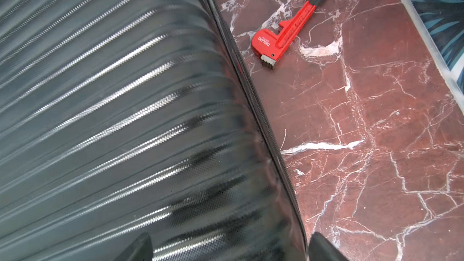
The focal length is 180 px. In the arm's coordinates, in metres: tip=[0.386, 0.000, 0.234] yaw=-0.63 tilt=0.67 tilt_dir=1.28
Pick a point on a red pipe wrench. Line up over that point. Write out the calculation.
Red pipe wrench: pixel (280, 40)
Where the gripper would land: (264, 193)
Gap right in the image ≈ 0.035 m
Gap up in the image ≈ 0.240 m
Image right, in the arm's axes = (cos(yaw), sin(yaw)) = (cos(-0.63), sin(-0.63)) = (0.808, -0.589)
Image up, in the arm's axes = (-sin(yaw), cos(yaw)) = (0.589, 0.808)
Move = gap right · image right + gap up · image up = 0.035 · (0.808, -0.589) + 0.240 · (0.589, 0.808) = (0.170, 0.173) m
Target = tip + move = (0.386, 0.000) + (0.170, 0.173) = (0.556, 0.173) m
Distance to move = √(0.170² + 0.173²) = 0.243 m
Lined up before moving (within 0.02 m)? 0.243 ≥ 0.02, so no
